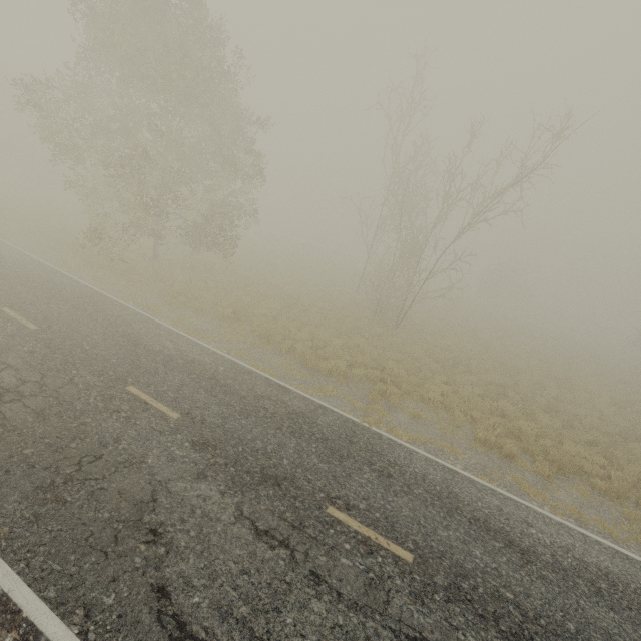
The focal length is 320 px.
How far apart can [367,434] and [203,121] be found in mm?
19116

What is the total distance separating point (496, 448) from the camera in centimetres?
1090

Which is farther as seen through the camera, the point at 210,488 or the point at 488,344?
the point at 488,344

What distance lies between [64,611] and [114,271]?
16.3 metres

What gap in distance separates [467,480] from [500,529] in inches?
57.2

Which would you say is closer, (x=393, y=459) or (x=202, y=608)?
(x=202, y=608)

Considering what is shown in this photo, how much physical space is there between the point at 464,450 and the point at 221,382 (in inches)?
313

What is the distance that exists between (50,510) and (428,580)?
645 cm

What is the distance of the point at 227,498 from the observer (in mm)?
6117

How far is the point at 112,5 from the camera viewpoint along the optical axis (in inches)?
533

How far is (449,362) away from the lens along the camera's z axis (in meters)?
17.5

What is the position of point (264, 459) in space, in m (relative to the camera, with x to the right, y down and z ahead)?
(-1.26, 3.14, 7.27)

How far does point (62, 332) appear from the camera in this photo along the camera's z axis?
9867 mm

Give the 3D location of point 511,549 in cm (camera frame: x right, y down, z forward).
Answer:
(405, 486, 680)

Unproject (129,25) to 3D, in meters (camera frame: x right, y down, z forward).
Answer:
(-8.86, -13.70, 14.89)

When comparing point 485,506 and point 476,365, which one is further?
point 476,365

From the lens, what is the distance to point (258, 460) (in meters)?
7.19

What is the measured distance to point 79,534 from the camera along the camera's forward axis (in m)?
4.94

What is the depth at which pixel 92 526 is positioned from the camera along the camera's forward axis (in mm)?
5090

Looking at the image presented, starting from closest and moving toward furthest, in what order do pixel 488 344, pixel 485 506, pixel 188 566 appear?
pixel 188 566 < pixel 485 506 < pixel 488 344

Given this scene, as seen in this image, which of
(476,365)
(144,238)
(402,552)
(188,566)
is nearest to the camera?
(188,566)

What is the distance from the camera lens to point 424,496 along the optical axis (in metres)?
7.57
